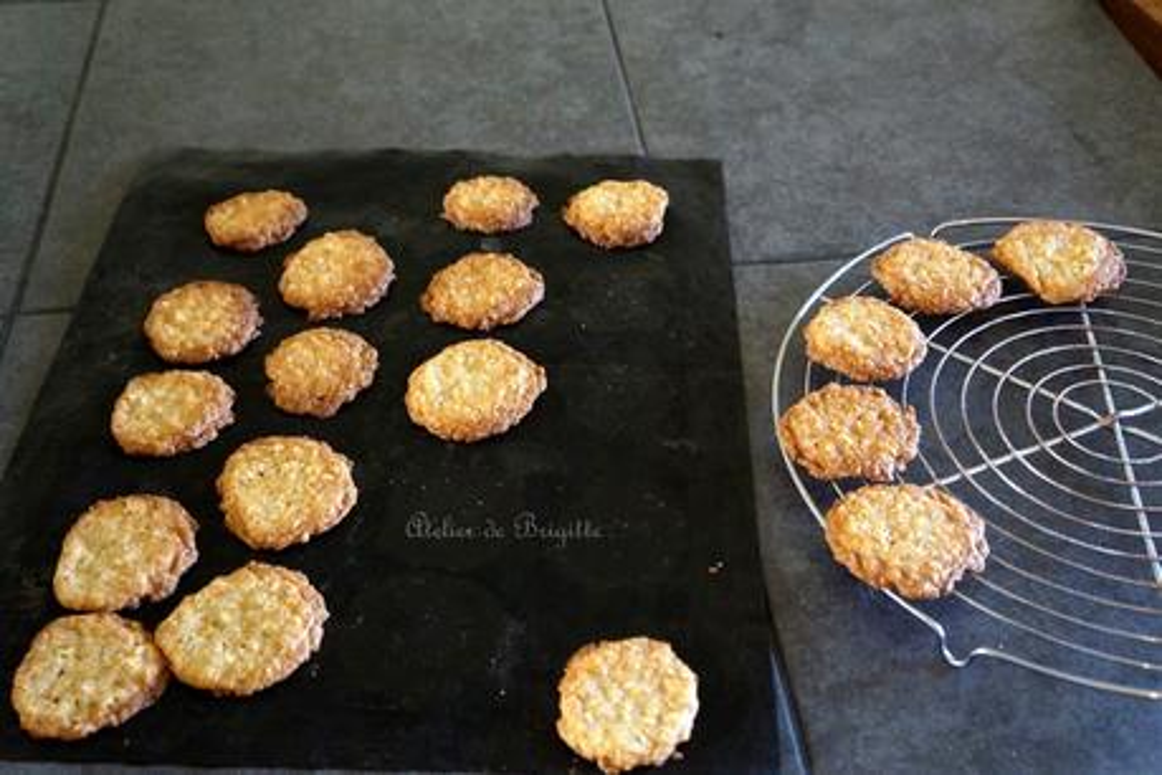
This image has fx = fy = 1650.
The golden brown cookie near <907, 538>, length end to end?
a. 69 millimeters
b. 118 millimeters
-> a
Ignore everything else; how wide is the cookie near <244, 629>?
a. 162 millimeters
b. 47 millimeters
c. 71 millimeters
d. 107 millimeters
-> c
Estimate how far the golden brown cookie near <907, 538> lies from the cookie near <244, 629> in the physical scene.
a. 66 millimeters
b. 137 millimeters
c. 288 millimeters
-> c
